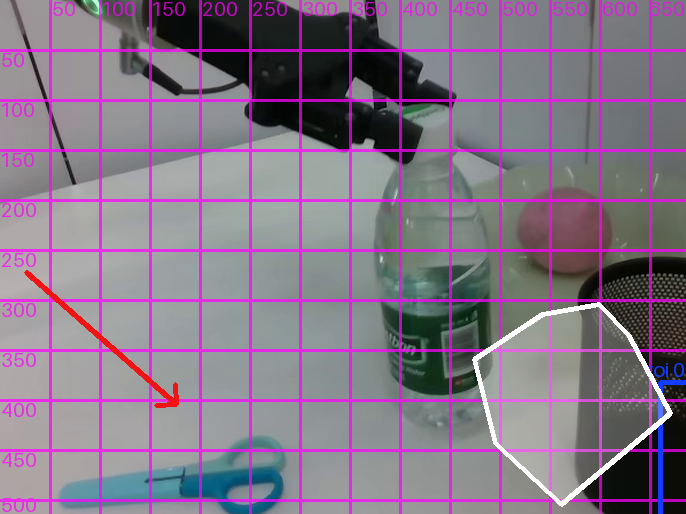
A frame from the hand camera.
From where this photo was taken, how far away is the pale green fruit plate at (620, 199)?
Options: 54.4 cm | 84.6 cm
54.4 cm
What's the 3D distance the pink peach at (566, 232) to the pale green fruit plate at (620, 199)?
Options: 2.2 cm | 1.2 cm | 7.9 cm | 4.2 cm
7.9 cm
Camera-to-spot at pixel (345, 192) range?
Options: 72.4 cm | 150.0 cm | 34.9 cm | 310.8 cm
72.4 cm
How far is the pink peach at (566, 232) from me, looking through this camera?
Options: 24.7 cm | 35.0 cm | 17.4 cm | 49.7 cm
49.7 cm
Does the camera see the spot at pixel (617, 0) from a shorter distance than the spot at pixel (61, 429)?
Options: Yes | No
No
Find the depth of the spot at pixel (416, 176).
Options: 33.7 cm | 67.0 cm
33.7 cm
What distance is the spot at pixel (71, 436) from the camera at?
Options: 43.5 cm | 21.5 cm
43.5 cm
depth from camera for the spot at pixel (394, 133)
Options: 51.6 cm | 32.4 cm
32.4 cm
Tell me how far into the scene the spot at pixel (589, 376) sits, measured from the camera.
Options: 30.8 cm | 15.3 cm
30.8 cm
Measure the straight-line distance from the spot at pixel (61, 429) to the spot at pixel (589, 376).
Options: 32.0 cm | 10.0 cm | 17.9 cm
32.0 cm
